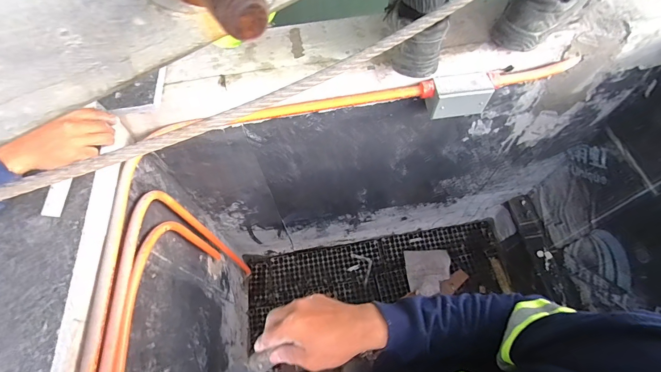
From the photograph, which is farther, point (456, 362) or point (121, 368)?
point (121, 368)

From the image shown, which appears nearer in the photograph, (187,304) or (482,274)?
(187,304)

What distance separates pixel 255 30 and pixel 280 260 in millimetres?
1532

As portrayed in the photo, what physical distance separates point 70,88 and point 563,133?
3.928 ft

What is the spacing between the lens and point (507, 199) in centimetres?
139.0

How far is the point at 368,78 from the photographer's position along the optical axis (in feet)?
2.211

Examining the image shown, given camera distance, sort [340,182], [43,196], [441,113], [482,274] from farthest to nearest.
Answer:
[482,274] > [340,182] > [441,113] > [43,196]

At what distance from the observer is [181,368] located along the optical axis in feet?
2.665

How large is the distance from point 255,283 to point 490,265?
1.061m

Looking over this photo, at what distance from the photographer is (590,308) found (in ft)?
3.750

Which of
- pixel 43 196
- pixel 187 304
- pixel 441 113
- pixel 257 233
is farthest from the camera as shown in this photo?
pixel 257 233

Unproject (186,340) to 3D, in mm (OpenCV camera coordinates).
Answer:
(-368, 396, 862)

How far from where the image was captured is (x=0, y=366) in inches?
15.85

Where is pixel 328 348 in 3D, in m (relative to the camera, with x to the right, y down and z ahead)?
(-0.002, 0.184, 0.381)

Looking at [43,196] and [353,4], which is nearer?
[43,196]

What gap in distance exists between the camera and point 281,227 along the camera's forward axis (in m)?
1.322

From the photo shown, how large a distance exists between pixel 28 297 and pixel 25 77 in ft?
1.531

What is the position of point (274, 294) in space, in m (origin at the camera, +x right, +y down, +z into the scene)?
(-0.251, 0.488, 1.509)

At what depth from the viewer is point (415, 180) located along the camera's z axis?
44.10 inches

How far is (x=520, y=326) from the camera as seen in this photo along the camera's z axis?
1.173 ft

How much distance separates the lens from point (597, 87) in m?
0.844

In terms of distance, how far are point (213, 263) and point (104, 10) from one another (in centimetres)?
108.6

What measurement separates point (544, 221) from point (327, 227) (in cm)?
84.9
